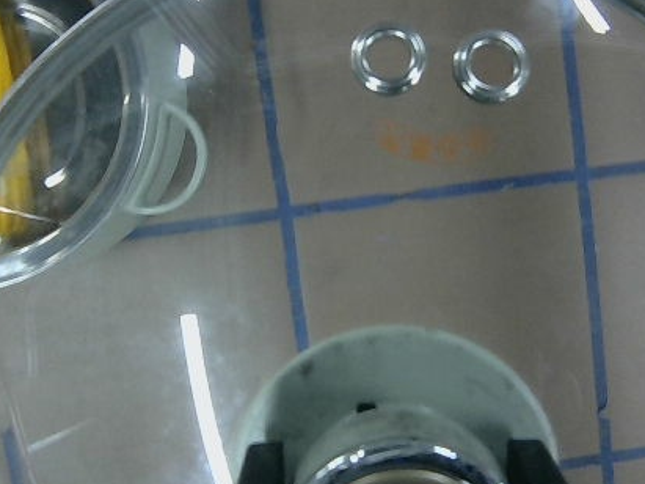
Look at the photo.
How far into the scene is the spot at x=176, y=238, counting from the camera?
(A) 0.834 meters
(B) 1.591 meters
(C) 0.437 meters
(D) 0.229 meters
(C)
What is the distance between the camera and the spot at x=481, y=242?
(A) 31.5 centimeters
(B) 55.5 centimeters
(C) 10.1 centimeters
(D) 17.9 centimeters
(B)
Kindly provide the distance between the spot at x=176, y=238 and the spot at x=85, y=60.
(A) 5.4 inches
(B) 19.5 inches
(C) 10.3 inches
(C)
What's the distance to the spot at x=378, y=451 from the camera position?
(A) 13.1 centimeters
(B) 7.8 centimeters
(A)
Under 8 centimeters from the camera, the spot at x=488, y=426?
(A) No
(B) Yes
(A)
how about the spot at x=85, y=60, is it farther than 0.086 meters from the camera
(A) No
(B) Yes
(B)
